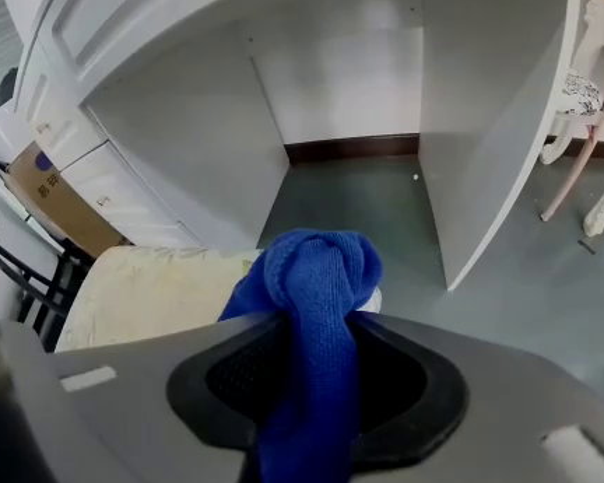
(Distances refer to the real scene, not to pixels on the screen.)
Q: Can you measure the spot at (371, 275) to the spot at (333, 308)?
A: 2.9cm
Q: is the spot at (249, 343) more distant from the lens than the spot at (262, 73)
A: no
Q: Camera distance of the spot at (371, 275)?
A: 10.6cm
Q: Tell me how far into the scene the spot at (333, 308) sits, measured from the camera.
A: 9.1cm
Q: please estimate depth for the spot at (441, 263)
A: 50.9cm
